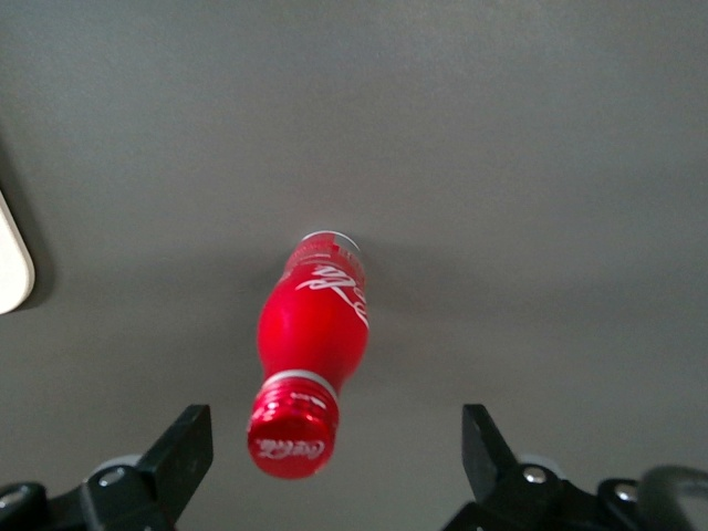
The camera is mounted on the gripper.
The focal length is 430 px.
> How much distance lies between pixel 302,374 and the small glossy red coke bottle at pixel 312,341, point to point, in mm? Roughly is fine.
19
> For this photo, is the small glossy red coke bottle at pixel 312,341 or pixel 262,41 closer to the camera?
small glossy red coke bottle at pixel 312,341
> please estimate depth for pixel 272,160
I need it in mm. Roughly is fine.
280
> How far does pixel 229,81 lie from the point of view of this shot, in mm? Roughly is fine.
266
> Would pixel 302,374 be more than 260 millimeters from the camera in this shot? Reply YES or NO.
NO.
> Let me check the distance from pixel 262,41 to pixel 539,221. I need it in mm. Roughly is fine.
217
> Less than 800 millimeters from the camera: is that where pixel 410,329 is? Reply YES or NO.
YES.
